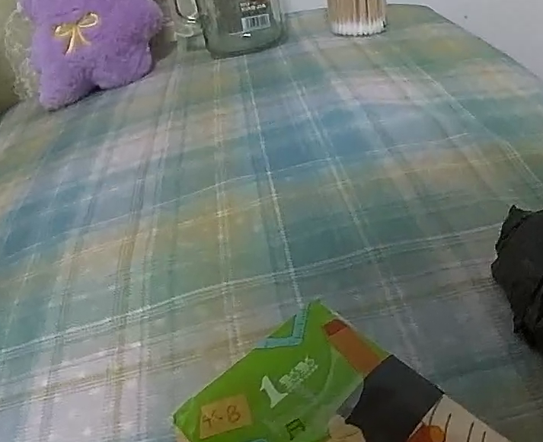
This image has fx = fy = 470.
If I drew a straight line from the surface at x=135, y=192 to the surface at x=398, y=368, how long would it be?
Answer: 19.0 centimeters.
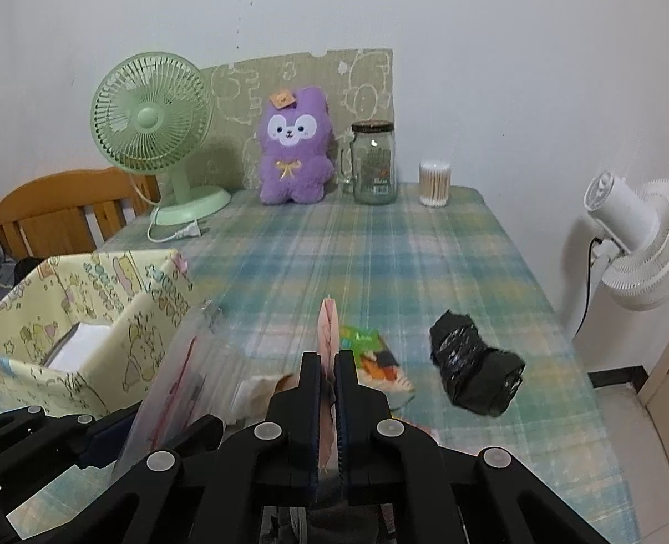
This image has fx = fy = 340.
If I drew a straight line from the orange-green tissue pack seen at x=375, y=366 to the surface at x=213, y=79, how long would it be?
Answer: 65.9 centimeters.
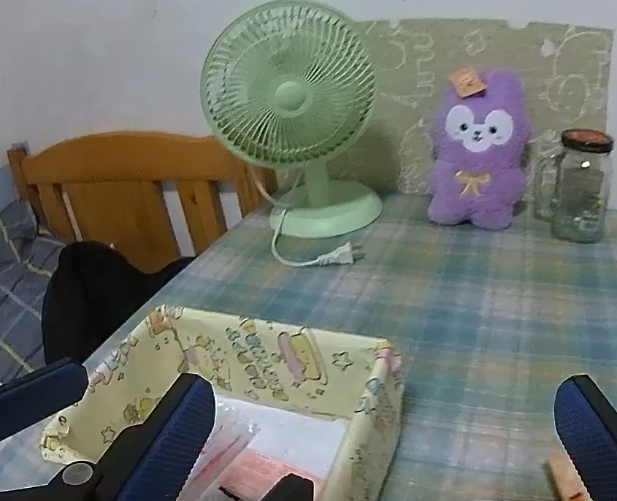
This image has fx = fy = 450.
If I drew a straight line from the mint green desk fan seen at x=293, y=112 to the wooden bed headboard seen at x=132, y=185, how long would it be?
Answer: 61.5 centimeters.
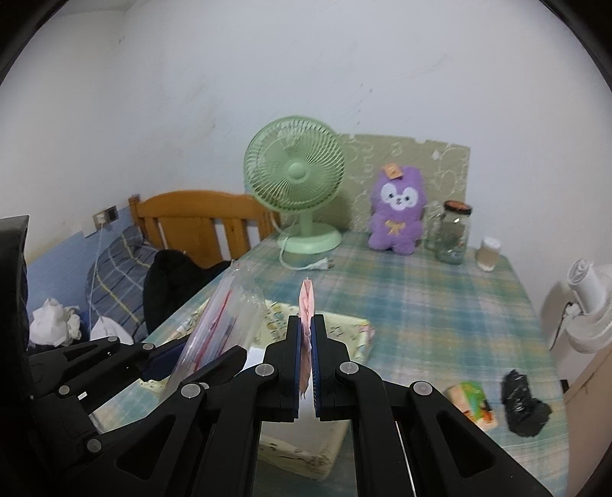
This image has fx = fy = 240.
If I drew a straight line from the plaid table seen at x=420, y=298 to the surface at x=419, y=158, how long would it be?
Answer: 36.6 centimeters.
